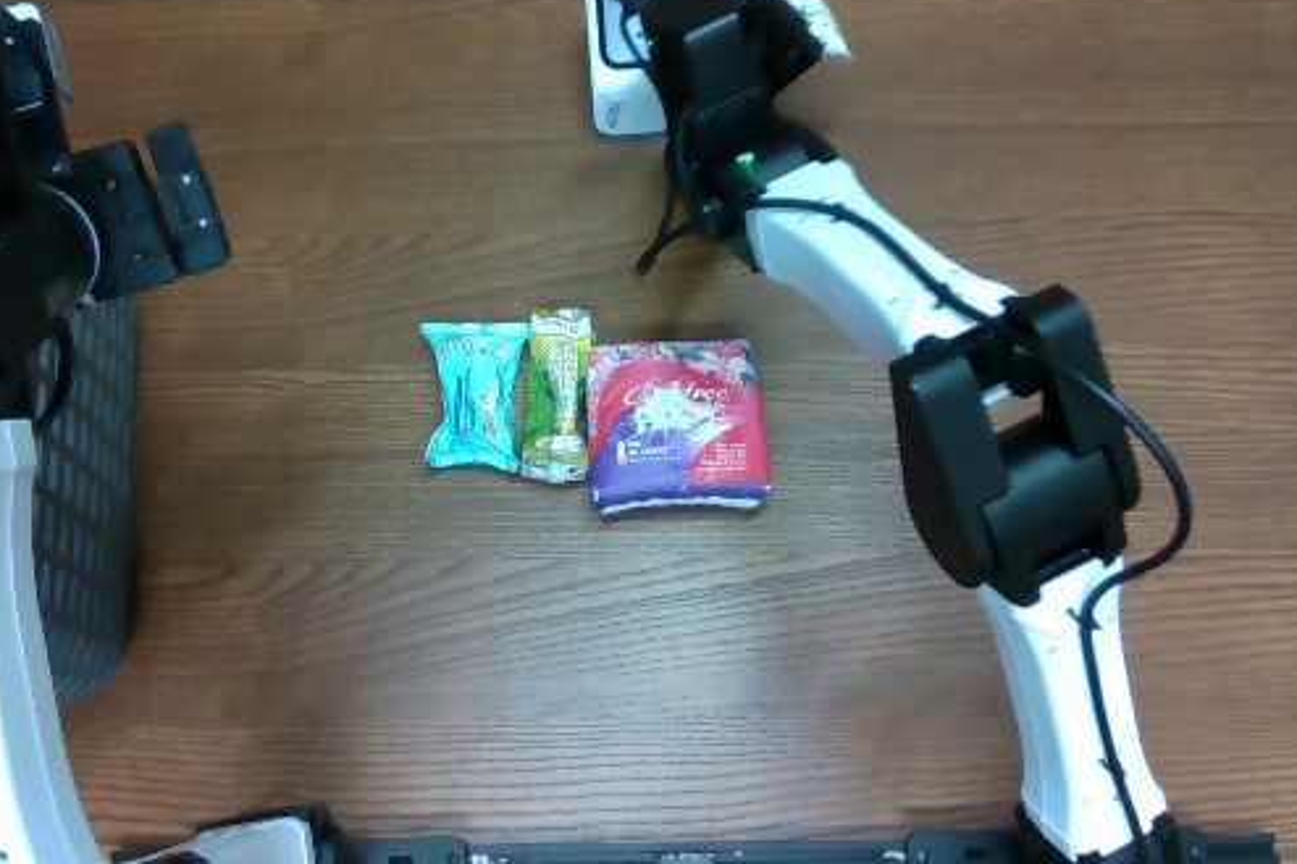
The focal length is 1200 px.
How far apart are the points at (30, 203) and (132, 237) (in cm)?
6.4
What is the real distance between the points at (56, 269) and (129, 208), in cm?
8.2
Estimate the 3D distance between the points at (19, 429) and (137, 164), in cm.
17.4
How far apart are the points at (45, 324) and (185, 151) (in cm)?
16.5
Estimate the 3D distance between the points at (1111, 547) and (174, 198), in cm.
47.3
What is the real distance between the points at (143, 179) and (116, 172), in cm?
1.1
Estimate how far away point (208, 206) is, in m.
0.558
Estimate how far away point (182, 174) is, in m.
0.553
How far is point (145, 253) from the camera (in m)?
0.541
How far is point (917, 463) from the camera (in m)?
0.573
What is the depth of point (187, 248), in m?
0.562
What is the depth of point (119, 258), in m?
0.540
